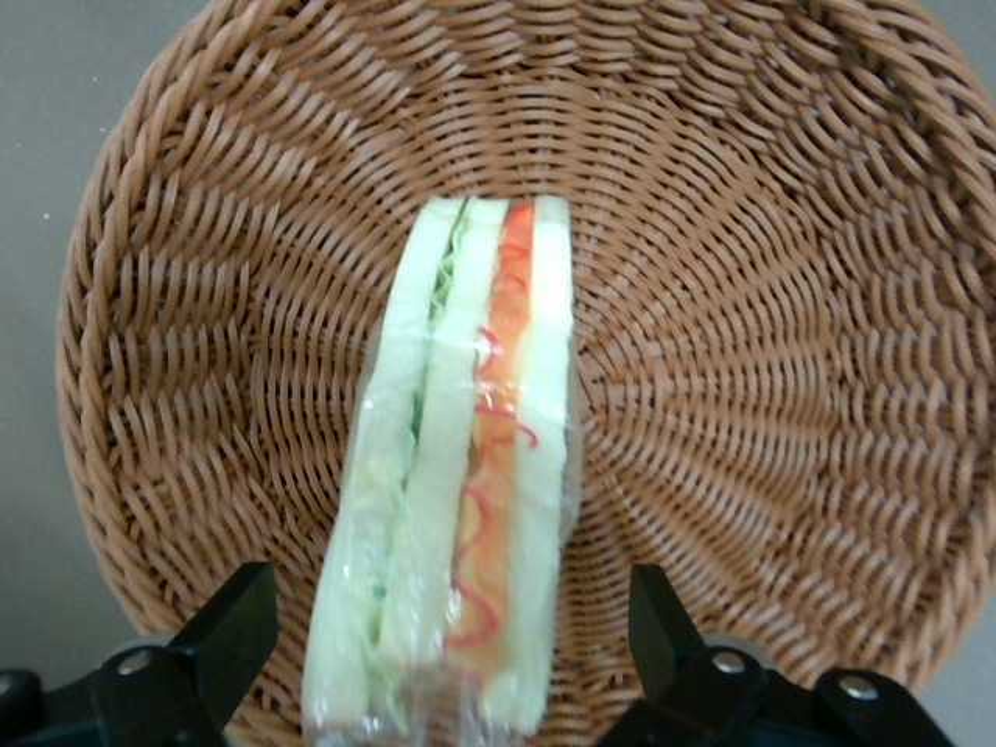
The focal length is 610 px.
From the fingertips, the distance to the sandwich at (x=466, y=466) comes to 4.3 cm.
